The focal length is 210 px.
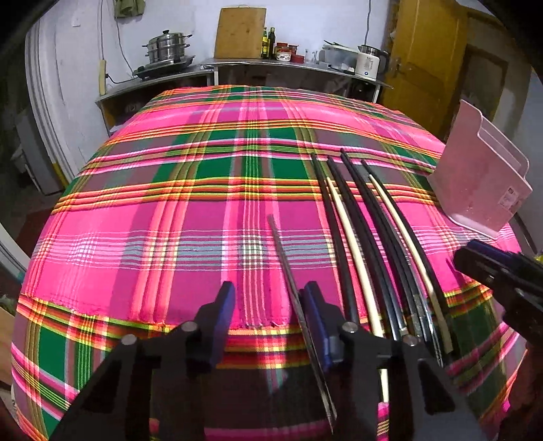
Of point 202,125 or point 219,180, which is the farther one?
point 202,125

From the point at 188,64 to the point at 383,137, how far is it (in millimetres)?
1194

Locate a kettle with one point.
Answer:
(368, 62)

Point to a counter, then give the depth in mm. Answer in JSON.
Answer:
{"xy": [271, 64], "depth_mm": 853}

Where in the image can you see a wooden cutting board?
(241, 32)

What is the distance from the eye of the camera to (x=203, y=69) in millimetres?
814

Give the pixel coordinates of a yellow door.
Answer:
(424, 68)

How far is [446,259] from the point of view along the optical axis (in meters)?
0.147

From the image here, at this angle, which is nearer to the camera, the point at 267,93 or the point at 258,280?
the point at 258,280

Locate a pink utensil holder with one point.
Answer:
(475, 183)

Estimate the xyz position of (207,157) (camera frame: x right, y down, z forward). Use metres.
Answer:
(-0.067, -0.083, 0.211)

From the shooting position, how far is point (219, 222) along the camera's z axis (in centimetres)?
15.8

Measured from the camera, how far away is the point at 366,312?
12.0 cm

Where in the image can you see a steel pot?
[168,46]

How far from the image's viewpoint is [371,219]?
0.561 feet

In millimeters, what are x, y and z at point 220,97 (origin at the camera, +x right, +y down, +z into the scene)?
(-103, -289, 368)

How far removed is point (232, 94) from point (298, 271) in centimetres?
42.6

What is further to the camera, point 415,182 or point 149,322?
point 415,182

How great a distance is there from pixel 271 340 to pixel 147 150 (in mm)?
260

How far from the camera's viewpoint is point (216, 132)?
0.249 meters

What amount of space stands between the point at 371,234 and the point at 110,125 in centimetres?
148.1

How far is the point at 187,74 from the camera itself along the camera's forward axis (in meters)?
0.789

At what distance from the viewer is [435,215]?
18.4cm
